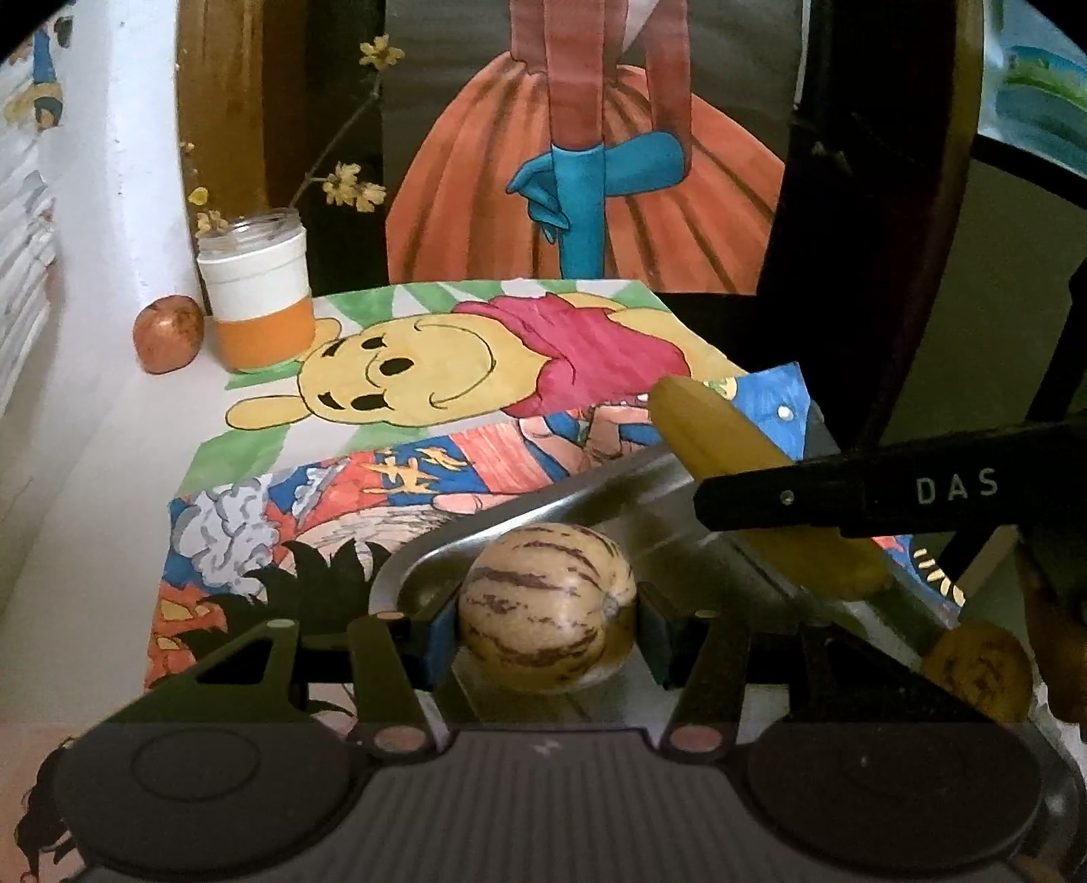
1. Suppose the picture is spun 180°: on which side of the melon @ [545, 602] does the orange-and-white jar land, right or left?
Right.
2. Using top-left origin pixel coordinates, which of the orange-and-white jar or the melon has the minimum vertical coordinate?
The orange-and-white jar.
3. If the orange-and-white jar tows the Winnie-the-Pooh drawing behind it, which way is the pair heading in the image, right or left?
Left.
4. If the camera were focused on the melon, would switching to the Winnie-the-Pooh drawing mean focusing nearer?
No.
